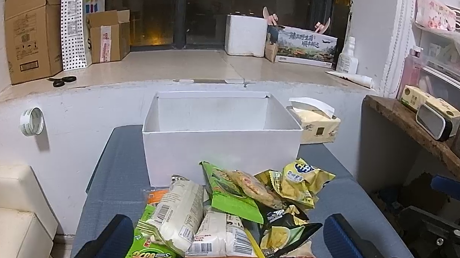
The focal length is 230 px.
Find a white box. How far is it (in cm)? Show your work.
Pixel: (225, 138)
Edges: (143, 140), (301, 131)
Span in the image = √((301 − 143)² + (140 − 131)²) = 158 px
Actual span ≈ 28.0 cm
Depth = focal length × actual span ÷ span in the image = 230 × 28.0 ÷ 158 = 40.8 cm
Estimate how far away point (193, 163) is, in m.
0.409
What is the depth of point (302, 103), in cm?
58.2
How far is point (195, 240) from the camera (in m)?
0.237
